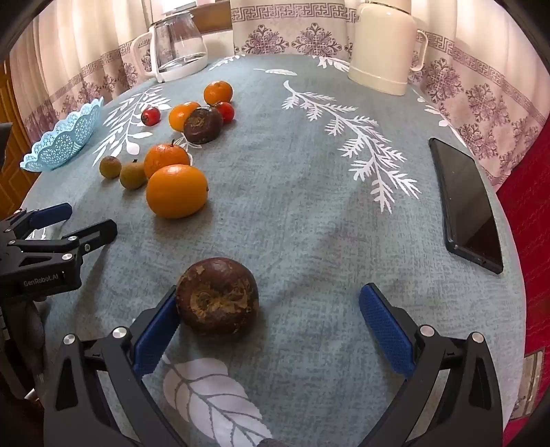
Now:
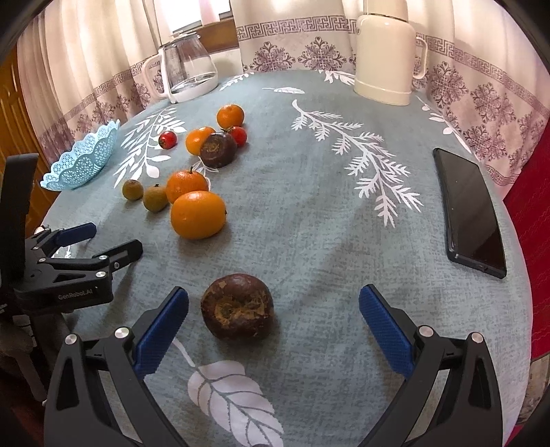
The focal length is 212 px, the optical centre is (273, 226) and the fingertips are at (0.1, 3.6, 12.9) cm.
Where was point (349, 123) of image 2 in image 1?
[343, 106]
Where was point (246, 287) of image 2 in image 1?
[227, 274]
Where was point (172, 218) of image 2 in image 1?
[147, 194]
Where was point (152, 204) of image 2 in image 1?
[129, 180]
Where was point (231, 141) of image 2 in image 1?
[217, 116]
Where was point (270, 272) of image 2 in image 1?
[255, 257]
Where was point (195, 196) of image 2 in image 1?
[174, 170]
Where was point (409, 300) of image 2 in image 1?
[407, 293]
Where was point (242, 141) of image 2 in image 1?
[229, 118]
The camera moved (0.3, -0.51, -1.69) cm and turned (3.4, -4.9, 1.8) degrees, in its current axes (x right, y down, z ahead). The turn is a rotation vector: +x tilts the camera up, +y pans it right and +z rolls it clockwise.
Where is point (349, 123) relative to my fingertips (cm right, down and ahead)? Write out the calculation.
Same point in image 1: (343, 106)
Lens distortion: too large to triangulate
Depth ≈ 25.6 cm
Right of the camera ≈ 10.7 cm
Down from the camera ≈ -14.3 cm
From the fingertips = (right, down, depth) − fingertips = (10.7, -14.3, 25.6) − (0.1, 3.6, 12.9) = (10.6, -17.9, 12.7) cm
Would the fingertips close on that exact spot? no
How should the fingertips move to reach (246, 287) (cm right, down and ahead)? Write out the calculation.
Same point in image 1: (227, 274)
Lens distortion: small
With the camera's turn undone = (227, 274) rotated by (-3.4, 4.9, -1.8) degrees = (247, 288)
Disparity in x = 247 − 246 = 1 px, too small to triangulate
Depth ≈ 10.7 cm
Right of the camera = (x − centre x) × depth / focal length = (246 − 273) × 10.7 / 212 = -1.4 cm
Down from the camera = (y − centre y) × depth / focal length = (287 − 226) × 10.7 / 212 = 3.1 cm
From the fingertips = (right, down, depth) − fingertips = (-1.4, 3.1, 10.7) − (0.1, 3.6, 12.9) = (-1.5, -0.5, -2.2) cm
Would the fingertips close on that exact spot? maybe
